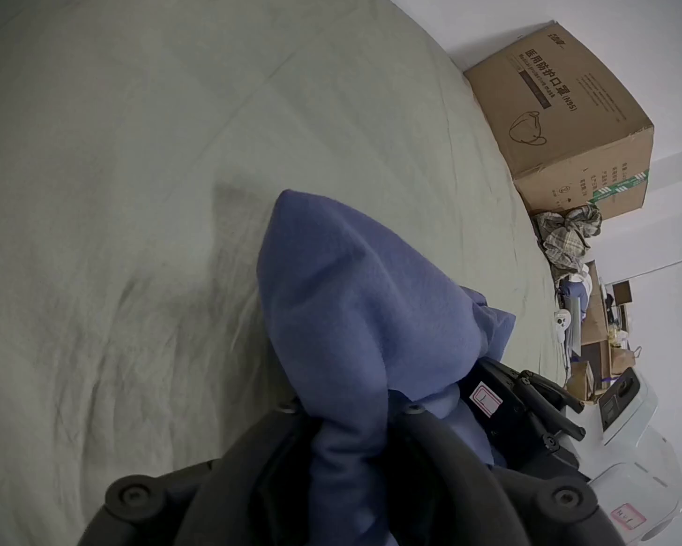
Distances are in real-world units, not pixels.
Q: Determine the distance from the spot at pixel (198,285) to the spot at pixel (381,80).
A: 11.2 inches
Q: How far from the spot at pixel (370,130) is the spot at pixel (154,383)?
A: 8.7 inches
Q: Between the spot at pixel (249,201) and the spot at pixel (538,301), what's the distance?
A: 23.8 inches
